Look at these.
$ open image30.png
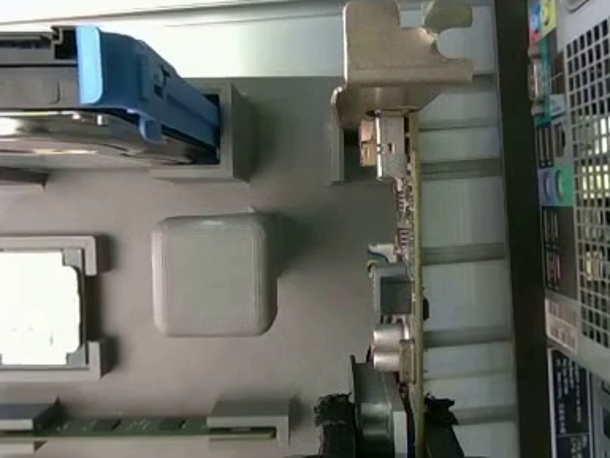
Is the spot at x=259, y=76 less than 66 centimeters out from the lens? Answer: yes
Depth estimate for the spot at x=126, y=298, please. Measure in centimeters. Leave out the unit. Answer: 29.5
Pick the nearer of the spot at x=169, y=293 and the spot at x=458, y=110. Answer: spot at x=169, y=293
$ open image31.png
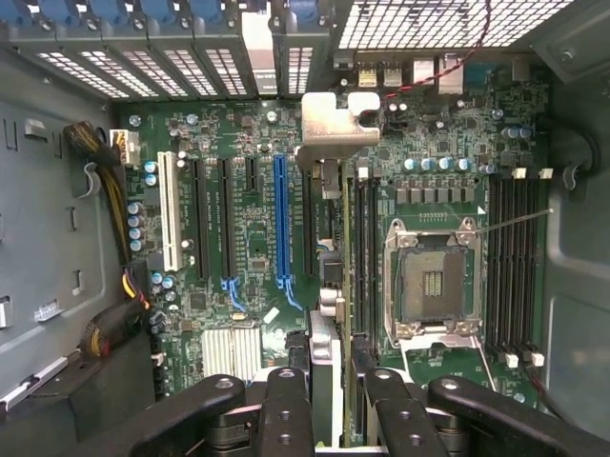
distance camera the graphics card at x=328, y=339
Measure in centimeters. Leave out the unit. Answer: 13.9
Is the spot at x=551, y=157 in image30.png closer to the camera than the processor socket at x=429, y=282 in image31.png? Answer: yes
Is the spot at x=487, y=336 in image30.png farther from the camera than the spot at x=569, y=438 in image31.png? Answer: yes
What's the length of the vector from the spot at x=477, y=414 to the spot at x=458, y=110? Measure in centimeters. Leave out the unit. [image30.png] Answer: 14.6
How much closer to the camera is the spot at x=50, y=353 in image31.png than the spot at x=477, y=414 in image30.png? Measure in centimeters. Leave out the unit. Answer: 9.9
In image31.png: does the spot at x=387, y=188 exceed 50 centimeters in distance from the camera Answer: no
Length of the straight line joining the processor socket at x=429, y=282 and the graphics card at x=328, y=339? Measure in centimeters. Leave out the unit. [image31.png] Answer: 17.5
